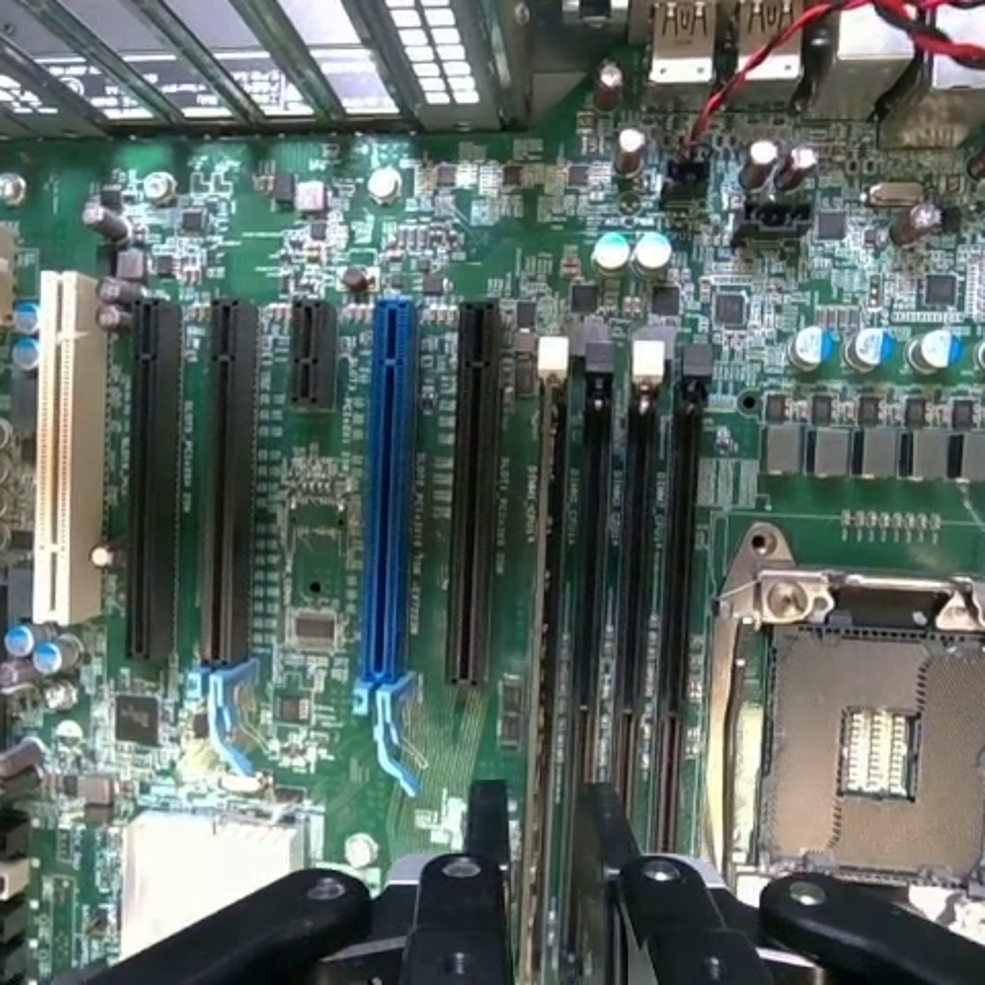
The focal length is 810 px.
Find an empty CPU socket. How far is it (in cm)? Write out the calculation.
Location: (883, 711)
Edges: (871, 879), (890, 631)
Apparent size = √((890 − 871)² + (879 − 631)²) = 249 px
Real size ≈ 5.8 cm
Distance = focal length × real size / apparent size = 810 × 5.8 / 249 = 18.9 cm
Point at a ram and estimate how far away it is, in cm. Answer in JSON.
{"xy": [550, 618], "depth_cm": 19.3}
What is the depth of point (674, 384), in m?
0.19
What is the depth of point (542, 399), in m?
0.17
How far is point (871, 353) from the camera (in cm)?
17.6
